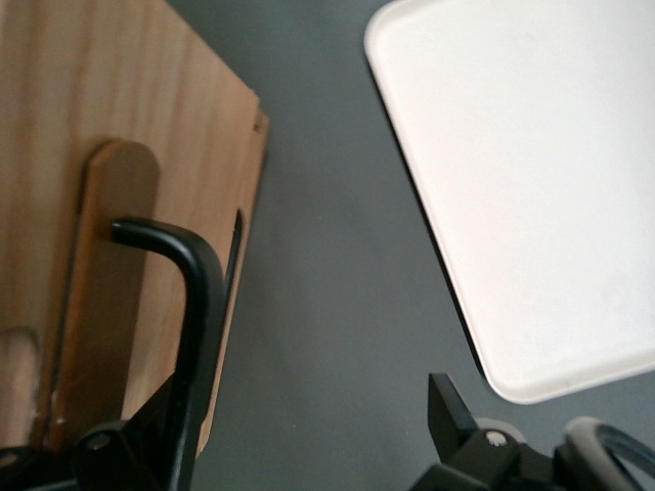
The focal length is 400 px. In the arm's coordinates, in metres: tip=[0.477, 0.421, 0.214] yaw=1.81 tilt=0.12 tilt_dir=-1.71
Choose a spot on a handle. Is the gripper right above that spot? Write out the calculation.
Handle: pixel (195, 308)
Where the gripper would land: (350, 279)
Gap right in the image: about -0.021 m
Gap up in the image: about 0.040 m (measured in the arm's xy plane; from this camera angle, the point appears below the landing spot)
Image right, in the arm's axes = (cos(yaw), sin(yaw)) = (cos(1.81), sin(1.81)) = (-0.237, 0.972)
Image up, in the arm's axes = (-sin(yaw), cos(yaw)) = (-0.972, -0.237)
Move = gap right * image right + gap up * image up = -0.021 * (-0.237, 0.972) + 0.040 * (-0.972, -0.237) = (-0.034, -0.030) m
New position = tip + move = (0.477, 0.421) + (-0.034, -0.030) = (0.443, 0.391) m
Distance to move = sqrt((-0.034)^2 + (-0.030)^2) = 0.045 m
Lined up (within 0.02 m)? 0.045 >= 0.02, so no
